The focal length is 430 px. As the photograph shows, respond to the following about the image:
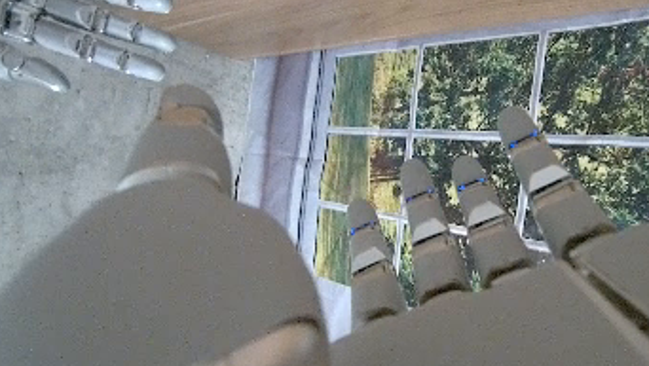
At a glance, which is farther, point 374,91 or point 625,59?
point 374,91

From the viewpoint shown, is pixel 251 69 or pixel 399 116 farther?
pixel 251 69

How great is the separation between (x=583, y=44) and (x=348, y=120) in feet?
1.32

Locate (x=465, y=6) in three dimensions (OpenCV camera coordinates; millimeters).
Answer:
(187, -212, 537)

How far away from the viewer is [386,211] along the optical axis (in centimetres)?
70.4

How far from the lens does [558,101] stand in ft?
1.65

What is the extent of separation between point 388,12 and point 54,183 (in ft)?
2.16

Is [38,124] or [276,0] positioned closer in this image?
[276,0]

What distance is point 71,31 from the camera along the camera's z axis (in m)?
0.37

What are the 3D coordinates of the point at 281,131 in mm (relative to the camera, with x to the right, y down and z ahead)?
(-79, -96, 915)

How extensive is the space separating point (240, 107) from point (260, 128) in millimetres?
97

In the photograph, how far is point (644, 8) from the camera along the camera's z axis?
435 millimetres

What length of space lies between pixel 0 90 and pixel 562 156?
0.89 metres

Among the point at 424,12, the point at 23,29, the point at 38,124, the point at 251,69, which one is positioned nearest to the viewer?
the point at 23,29

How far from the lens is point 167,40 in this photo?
0.36 m

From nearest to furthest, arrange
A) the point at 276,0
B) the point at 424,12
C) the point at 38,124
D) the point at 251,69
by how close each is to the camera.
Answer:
the point at 424,12 → the point at 276,0 → the point at 38,124 → the point at 251,69

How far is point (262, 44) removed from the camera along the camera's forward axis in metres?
0.90

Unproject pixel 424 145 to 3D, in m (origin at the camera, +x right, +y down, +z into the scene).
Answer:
(0.160, -0.055, 0.654)

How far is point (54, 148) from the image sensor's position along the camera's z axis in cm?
86.0

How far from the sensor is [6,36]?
14.29 inches

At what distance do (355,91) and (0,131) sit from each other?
1.939 ft

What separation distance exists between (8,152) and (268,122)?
0.43m

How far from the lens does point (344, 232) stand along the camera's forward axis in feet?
2.53
